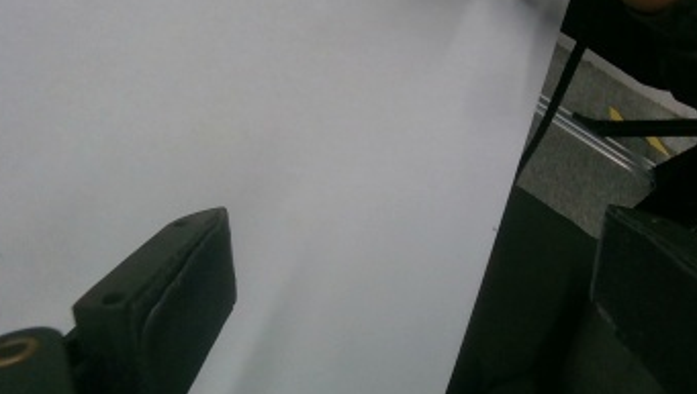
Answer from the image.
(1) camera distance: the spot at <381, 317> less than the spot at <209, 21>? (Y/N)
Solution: Y
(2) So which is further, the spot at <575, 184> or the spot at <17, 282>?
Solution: the spot at <575, 184>
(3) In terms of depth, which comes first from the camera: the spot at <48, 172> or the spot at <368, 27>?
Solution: the spot at <48, 172>
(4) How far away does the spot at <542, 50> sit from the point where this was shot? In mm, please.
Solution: around 335 mm
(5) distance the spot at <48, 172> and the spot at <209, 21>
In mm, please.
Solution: around 115 mm
